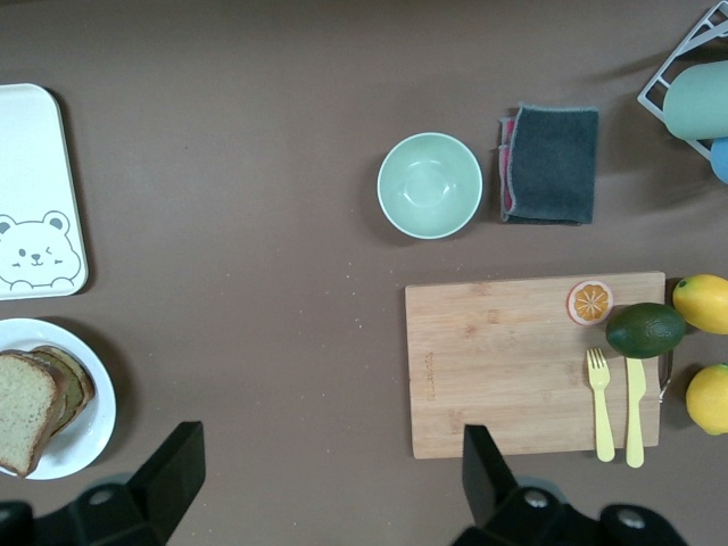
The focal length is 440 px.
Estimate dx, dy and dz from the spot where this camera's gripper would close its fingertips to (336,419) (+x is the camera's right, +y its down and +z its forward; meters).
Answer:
(-0.032, 0.139, 0.442)

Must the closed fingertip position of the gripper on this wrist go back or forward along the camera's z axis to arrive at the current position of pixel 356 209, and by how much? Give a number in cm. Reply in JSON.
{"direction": "forward", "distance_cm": 40.0}

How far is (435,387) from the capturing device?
581 millimetres

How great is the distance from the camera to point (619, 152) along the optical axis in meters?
0.545

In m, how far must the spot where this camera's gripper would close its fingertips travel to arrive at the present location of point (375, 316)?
0.420

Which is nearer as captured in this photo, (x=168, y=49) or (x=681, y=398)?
(x=168, y=49)

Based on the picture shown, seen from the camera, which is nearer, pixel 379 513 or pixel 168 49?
pixel 168 49

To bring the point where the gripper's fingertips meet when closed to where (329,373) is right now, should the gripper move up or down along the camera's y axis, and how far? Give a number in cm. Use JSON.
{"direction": "down", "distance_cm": 7.4}

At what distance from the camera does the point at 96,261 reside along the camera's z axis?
1.912 feet

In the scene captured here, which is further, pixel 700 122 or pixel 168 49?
pixel 168 49

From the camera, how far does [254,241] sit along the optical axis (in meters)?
0.573

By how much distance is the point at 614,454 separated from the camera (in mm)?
602

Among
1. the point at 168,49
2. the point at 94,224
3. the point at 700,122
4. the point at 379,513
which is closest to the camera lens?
the point at 700,122

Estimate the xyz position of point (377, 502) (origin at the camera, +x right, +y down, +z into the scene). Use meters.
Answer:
(0.014, 0.323, 0.622)

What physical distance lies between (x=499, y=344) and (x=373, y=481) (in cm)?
26.4

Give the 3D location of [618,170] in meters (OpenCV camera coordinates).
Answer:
(0.315, -0.132, 0.548)

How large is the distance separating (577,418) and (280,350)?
0.407 m

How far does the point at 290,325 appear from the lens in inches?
23.16

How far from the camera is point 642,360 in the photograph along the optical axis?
0.568m

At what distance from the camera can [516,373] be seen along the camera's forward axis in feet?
1.888

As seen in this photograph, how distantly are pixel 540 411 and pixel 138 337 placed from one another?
0.552 meters

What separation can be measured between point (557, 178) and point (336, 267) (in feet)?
0.971

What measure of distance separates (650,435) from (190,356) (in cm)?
62.9

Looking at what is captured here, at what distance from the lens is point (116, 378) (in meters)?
0.607

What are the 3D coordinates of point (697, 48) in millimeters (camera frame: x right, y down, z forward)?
(396, -271, 523)

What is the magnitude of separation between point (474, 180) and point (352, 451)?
39.7 cm

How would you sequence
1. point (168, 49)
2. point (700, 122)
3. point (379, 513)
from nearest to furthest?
point (700, 122) → point (168, 49) → point (379, 513)
